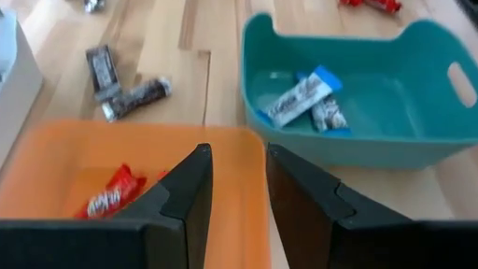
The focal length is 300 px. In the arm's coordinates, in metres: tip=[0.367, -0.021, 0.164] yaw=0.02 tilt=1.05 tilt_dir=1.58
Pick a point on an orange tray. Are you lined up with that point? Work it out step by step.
Orange tray: at (51, 157)
Going straight down, the gripper lands at: (224, 264)
Offset right in the picture ≈ -0.145 m
Offset up in the picture ≈ 0.073 m
Picture right, in the arm's axes = (cos(yaw), sin(yaw)) = (cos(0.02), sin(0.02)) = (1.000, 0.020)
Picture up, in the arm's axes = (-sin(yaw), cos(yaw)) = (-0.020, 1.000)
Move = offset right × picture right + offset up × picture up = -0.145 × (1.000, 0.020) + 0.073 × (-0.020, 1.000) = (-0.146, 0.070) m
New position = tip + move = (0.367, -0.021) + (-0.146, 0.070) = (0.221, 0.049) m
Length of the move = √((-0.146)² + 0.070²) = 0.162 m
Lined up (within 0.02 m)? 0.162 ≥ 0.02, so no
